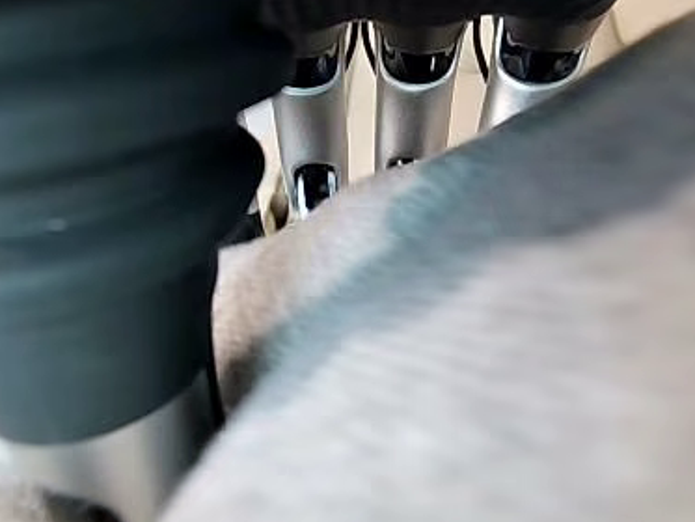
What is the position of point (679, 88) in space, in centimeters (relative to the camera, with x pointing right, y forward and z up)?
(4.0, 6.6, 2.1)

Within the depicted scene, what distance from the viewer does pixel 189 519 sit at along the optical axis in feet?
0.180

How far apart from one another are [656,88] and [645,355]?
35mm

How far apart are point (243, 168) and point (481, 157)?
0.033 m

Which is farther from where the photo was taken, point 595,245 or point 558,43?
point 558,43

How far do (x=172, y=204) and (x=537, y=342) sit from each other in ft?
0.119

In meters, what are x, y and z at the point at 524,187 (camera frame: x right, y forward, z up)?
(0.021, 0.066, 0.009)

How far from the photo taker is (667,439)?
0.048 meters

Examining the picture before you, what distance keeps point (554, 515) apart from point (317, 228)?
44 millimetres

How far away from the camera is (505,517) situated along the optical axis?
48mm

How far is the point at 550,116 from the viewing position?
7.1cm

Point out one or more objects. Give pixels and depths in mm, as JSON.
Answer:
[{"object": "cushion", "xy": [613, 375], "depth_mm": 51}]

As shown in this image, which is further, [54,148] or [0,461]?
[0,461]

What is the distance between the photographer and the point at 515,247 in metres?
0.062

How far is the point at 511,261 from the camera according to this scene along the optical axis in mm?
61

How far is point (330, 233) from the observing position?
0.072m

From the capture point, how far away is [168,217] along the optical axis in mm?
47

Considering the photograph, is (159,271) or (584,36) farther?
(584,36)
